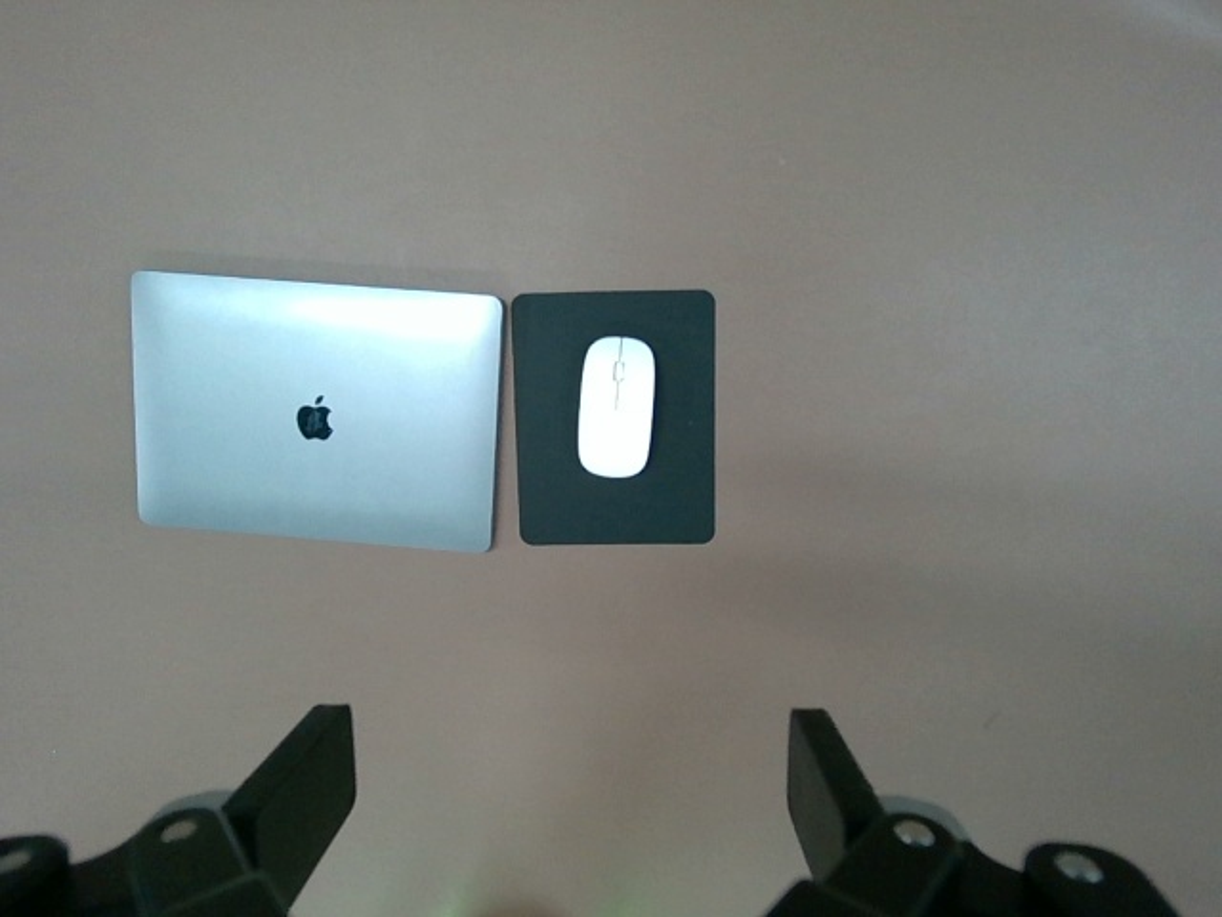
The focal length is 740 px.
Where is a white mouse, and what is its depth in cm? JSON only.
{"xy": [617, 373], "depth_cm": 58.9}
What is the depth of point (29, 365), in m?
0.61
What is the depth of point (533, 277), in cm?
59.4
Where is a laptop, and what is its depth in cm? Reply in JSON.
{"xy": [308, 409], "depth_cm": 60.6}
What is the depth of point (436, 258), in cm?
59.4
